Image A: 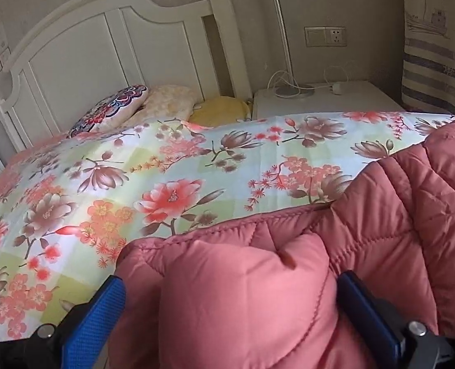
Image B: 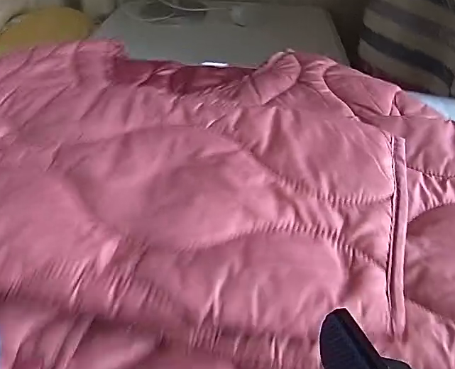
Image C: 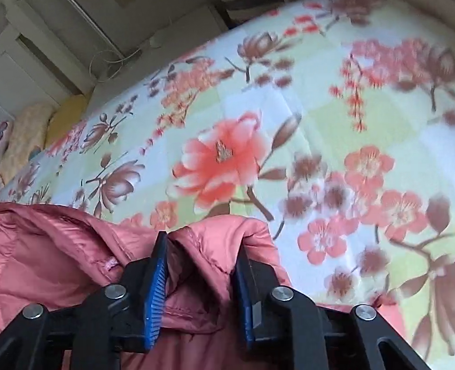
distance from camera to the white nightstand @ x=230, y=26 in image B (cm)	88
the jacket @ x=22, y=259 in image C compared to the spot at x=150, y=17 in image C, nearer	jacket @ x=22, y=259 in image C
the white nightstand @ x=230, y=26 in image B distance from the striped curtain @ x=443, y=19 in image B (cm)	43
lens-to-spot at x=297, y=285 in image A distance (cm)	8
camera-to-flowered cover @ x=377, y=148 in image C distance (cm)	14
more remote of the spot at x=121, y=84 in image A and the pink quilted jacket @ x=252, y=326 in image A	spot at x=121, y=84 in image A
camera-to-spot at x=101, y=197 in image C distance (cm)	23
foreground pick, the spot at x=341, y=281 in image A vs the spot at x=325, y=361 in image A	spot at x=325, y=361 in image A
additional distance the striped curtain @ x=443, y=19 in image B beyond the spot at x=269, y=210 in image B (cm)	46
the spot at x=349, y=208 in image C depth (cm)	13
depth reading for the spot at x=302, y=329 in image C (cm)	7
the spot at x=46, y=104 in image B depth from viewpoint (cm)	25
